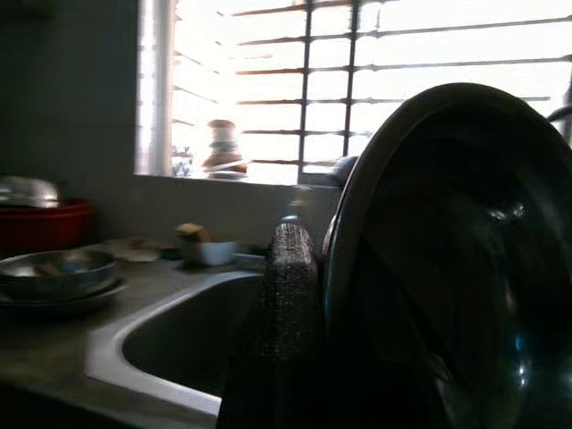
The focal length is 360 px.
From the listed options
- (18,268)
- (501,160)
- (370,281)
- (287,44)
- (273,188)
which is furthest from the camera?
(287,44)

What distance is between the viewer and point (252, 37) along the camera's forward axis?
3.527ft

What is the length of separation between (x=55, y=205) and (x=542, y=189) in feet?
3.29

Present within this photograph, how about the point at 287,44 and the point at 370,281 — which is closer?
the point at 370,281

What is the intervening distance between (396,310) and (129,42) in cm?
112.4

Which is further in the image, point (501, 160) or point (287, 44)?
point (287, 44)

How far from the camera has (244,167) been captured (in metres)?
1.15

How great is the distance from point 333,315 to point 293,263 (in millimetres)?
13

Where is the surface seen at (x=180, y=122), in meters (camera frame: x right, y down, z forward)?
(-0.322, -0.261, 1.106)

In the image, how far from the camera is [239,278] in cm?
75.6

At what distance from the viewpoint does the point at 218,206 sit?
924mm

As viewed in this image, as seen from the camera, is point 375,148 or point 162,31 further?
point 162,31

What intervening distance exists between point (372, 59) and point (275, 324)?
37.59 inches

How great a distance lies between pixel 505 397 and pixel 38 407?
1.254 ft

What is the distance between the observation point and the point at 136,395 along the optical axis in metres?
0.34

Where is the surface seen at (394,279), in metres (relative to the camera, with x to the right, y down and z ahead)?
(0.021, 0.014, 0.070)

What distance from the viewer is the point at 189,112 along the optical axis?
1.14 metres

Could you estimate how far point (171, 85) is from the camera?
1058 mm

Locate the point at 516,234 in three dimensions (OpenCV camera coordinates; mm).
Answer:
(98, 11, 153)

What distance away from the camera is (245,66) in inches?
43.12

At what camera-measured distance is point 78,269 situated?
0.57 meters

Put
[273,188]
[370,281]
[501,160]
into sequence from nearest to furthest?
1. [370,281]
2. [501,160]
3. [273,188]

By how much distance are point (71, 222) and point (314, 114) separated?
681 millimetres
